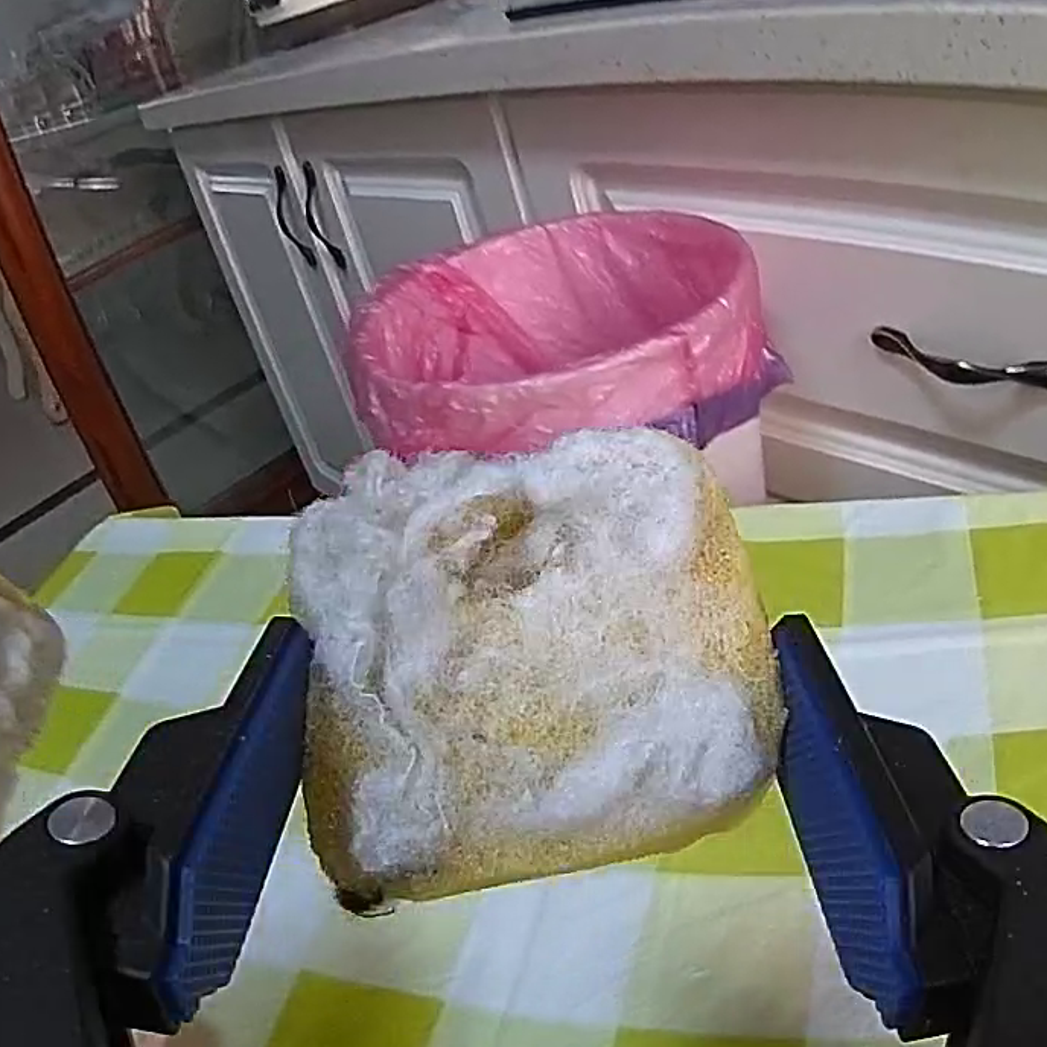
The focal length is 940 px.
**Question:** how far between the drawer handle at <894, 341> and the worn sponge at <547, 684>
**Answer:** Straight line: 49cm.

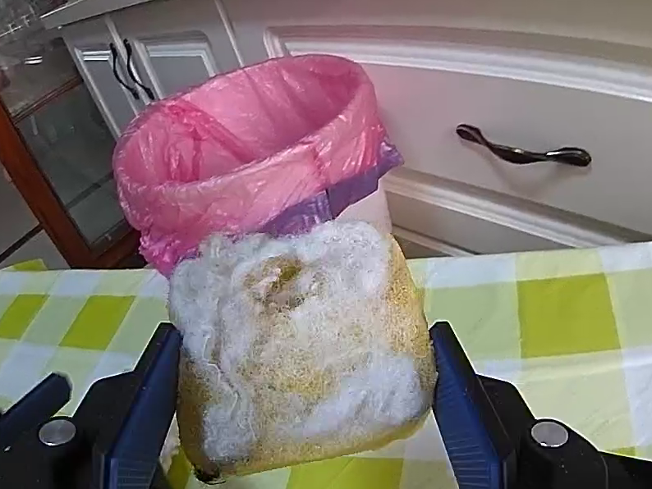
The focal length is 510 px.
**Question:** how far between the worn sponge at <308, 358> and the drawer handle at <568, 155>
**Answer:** Straight line: 34cm.

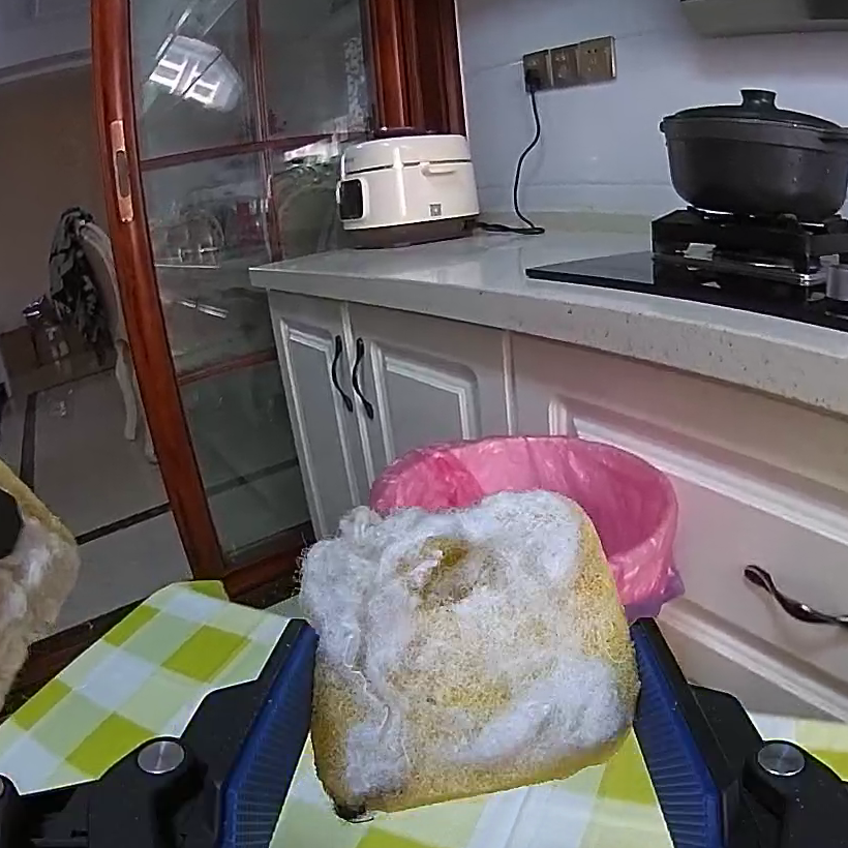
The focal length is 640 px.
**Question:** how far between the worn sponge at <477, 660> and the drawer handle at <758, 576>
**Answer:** Straight line: 46cm.

